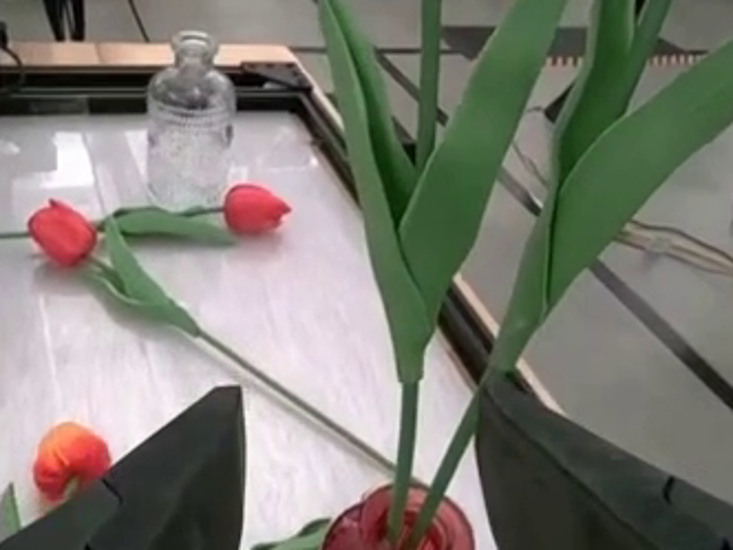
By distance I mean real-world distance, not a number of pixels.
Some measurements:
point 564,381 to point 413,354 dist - 172.3 cm
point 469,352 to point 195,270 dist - 19.7 cm
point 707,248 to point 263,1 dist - 245.3 cm
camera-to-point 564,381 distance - 180.8 cm
